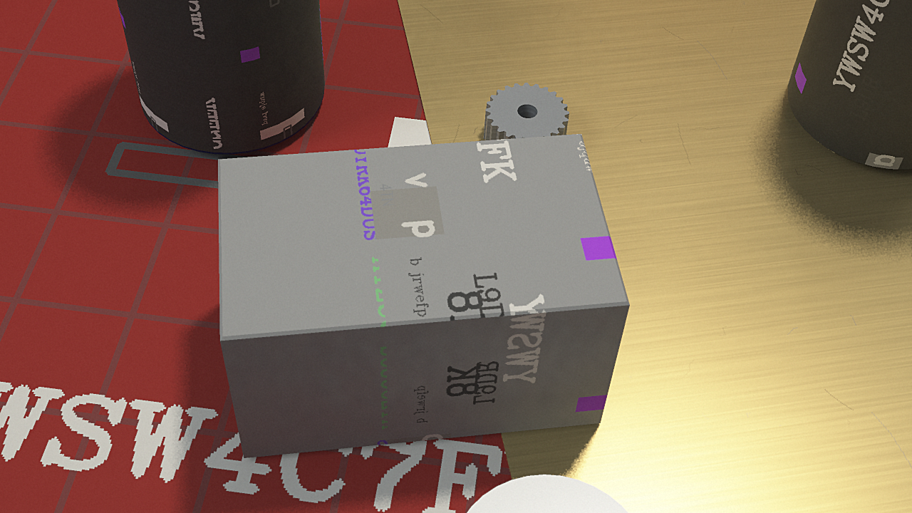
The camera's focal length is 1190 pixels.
Prompt: I want to know how far the gear at pixel [525, 113] is from the camera.
1: 8.5 inches
2: 40.4 inches
3: 18.5 inches
4: 88.3 inches
Response: 3

Prompt: What depth does the camera see the box at pixel [415, 293] at?
1: 29.3 inches
2: 13.4 inches
3: 64.1 inches
4: 140.1 inches
Response: 2

Prompt: The surface at [108, 11] or the surface at [558, 438], farther from camera?
1: the surface at [558, 438]
2: the surface at [108, 11]
Response: 2

Prompt: The surface at [551, 323]: less than 6.4 inches from camera?
1: Yes
2: No
Response: 2

Prompt: the depth at the surface at [117, 463]?
1: 29.8 inches
2: 14.9 inches
3: 59.7 inches
4: 119.6 inches
Response: 2

Prompt: What's the depth of the surface at [144, 175] in this frame?
1: 18.0 inches
2: 8.3 inches
Response: 1

